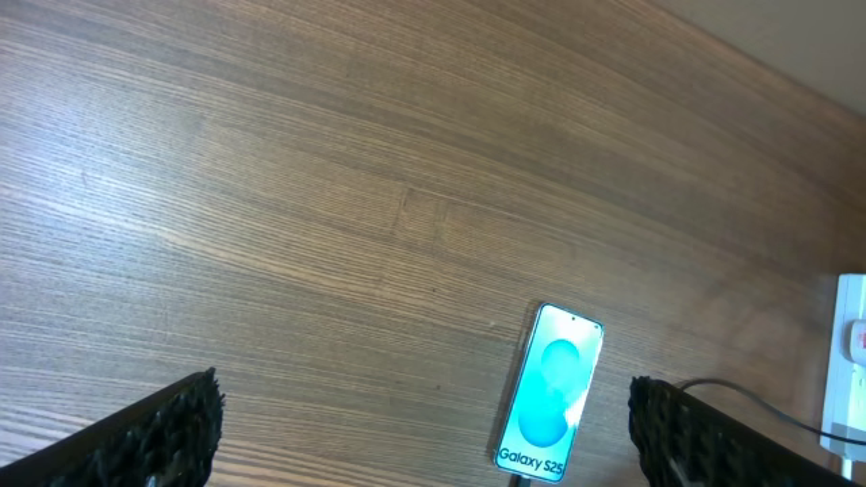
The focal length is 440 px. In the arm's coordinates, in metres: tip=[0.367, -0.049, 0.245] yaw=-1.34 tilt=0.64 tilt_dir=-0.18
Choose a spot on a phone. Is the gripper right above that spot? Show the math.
Phone: pixel (563, 344)
Going straight down, the gripper lands at: (335, 326)
Gap right in the picture ≈ 0.201 m
Gap up in the picture ≈ -0.016 m
Picture right, in the arm's axes = (cos(yaw), sin(yaw)) = (cos(-1.34), sin(-1.34)) = (0.229, -0.973)
Picture up, in the arm's axes = (-sin(yaw), cos(yaw)) = (0.973, 0.229)
Move = gap right × picture right + gap up × picture up = 0.201 × (0.229, -0.973) + (-0.016) × (0.973, 0.229) = (0.030, -0.199) m
Target = tip + move = (0.367, -0.049) + (0.030, -0.199) = (0.397, -0.248) m
Distance to move = √(0.030² + (-0.199)²) = 0.201 m
Lined up (within 0.02 m)? 0.201 ≥ 0.02, so no
